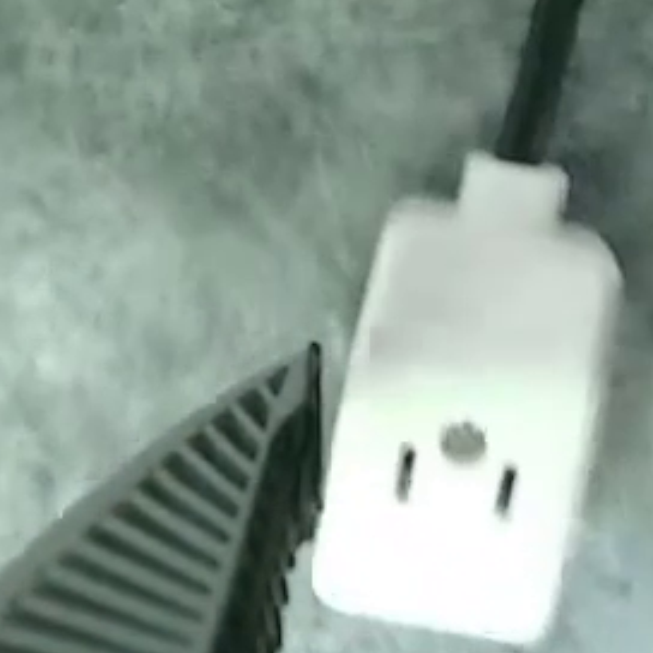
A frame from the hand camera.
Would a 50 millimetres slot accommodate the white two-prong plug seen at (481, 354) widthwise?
Yes
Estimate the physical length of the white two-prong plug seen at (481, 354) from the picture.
57 millimetres
